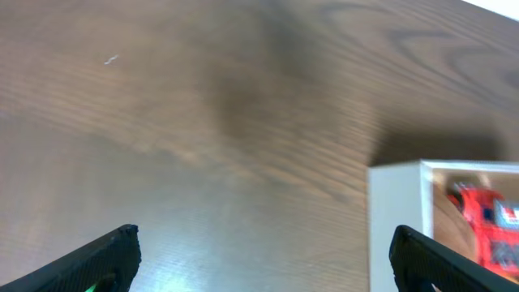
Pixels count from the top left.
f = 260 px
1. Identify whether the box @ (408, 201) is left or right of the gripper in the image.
right
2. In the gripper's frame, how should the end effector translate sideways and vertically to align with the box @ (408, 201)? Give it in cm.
right 15, down 9
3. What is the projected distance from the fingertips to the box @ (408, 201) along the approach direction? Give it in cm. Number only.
14
